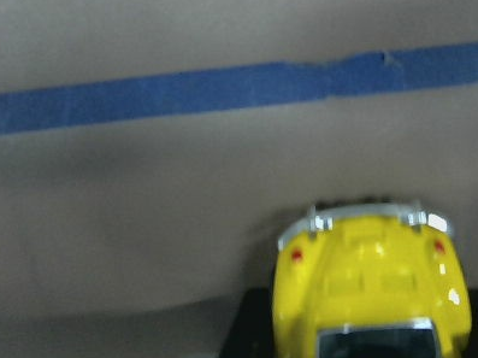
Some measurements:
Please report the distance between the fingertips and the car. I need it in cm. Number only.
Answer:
3.7
